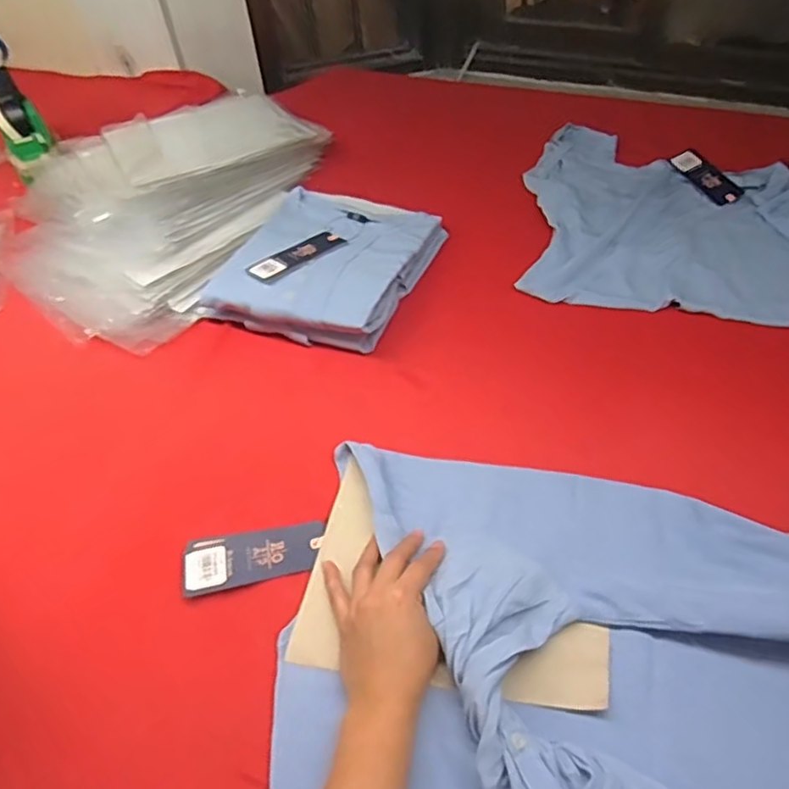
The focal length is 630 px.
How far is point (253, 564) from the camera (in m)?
0.560
